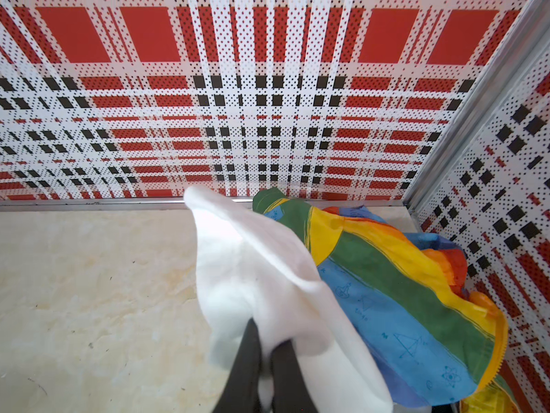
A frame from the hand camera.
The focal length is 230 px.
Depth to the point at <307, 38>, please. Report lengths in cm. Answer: 35.4
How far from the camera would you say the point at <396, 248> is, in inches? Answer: 14.2
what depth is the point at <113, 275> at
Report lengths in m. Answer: 0.464
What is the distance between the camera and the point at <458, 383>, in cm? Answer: 27.8
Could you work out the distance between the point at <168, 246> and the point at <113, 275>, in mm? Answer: 115
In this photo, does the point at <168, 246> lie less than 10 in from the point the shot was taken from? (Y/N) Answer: N
